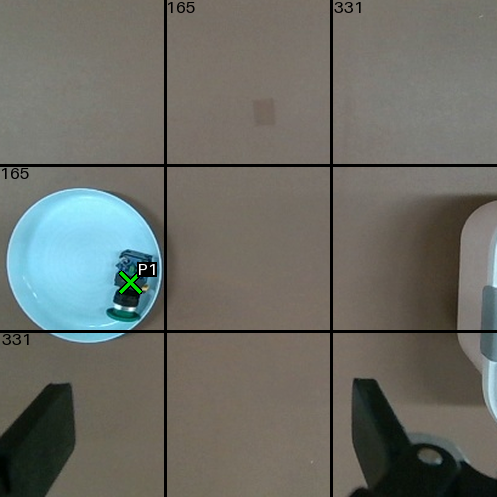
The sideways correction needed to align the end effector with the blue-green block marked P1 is 12 cm to the left.
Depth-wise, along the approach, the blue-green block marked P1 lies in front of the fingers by 37 cm.
